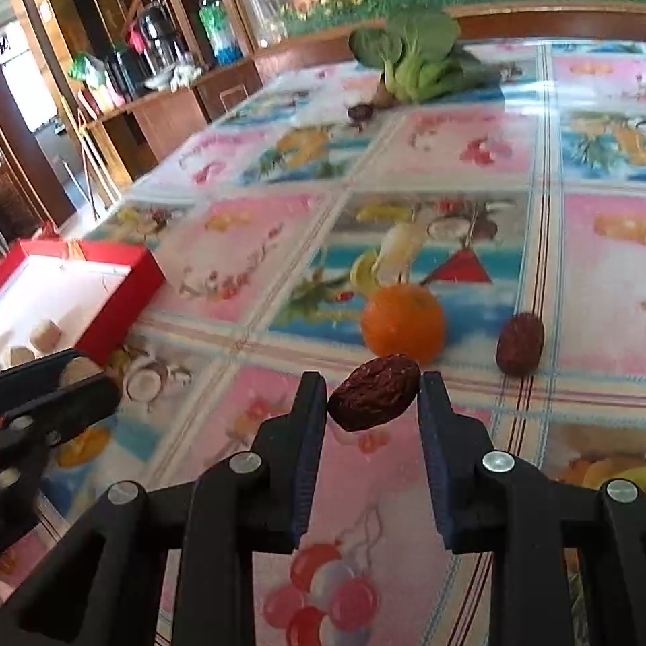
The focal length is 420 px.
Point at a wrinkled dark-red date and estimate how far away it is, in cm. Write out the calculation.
Location: (374, 391)
Edge pixels: (361, 364), (390, 421)
Size in pixels = √((390 - 361)² + (421 - 364)²) = 64 px
Physical size ≈ 1.9 cm
Depth = focal length · physical size / size in pixels = 420 · 1.9 / 64 = 12.5 cm
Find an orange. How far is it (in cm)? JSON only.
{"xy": [401, 323], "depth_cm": 16.3}
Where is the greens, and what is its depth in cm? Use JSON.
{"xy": [417, 56], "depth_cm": 38.0}
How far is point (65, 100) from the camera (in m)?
1.516
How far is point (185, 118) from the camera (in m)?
1.415
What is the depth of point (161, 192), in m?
0.407
